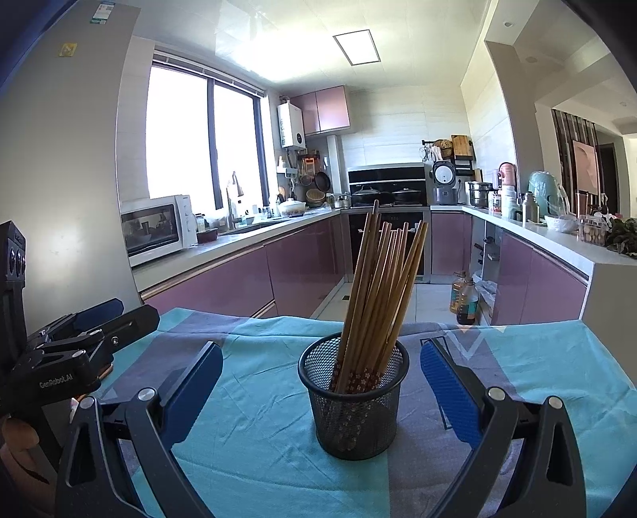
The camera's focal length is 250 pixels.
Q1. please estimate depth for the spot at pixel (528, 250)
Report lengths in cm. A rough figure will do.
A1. It's about 72 cm away.

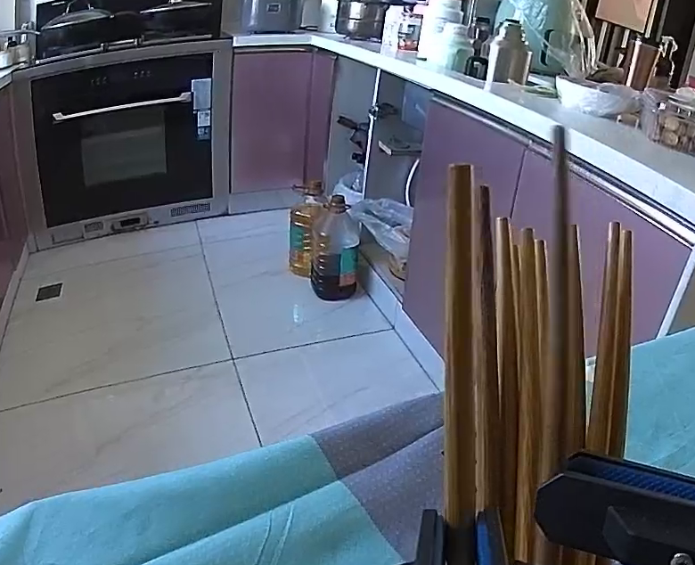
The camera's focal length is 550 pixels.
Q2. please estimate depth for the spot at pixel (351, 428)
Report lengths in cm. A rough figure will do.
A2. It's about 35 cm away.

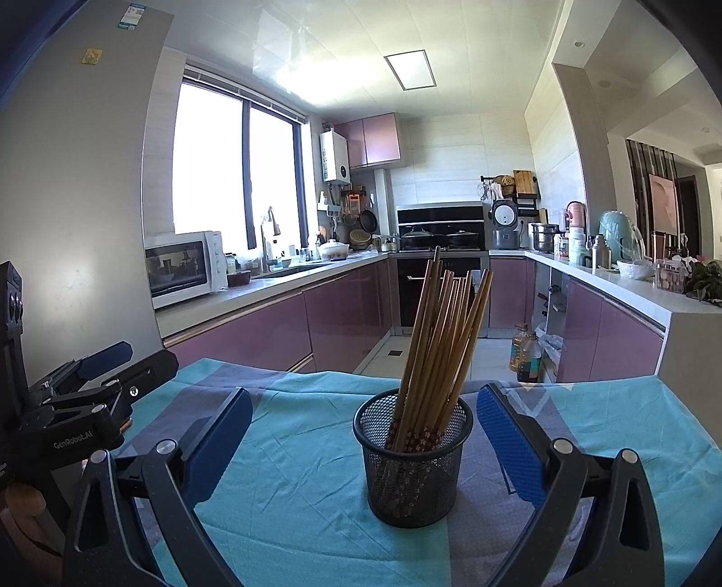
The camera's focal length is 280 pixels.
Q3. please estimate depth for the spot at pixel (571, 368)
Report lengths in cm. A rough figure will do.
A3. It's about 101 cm away.

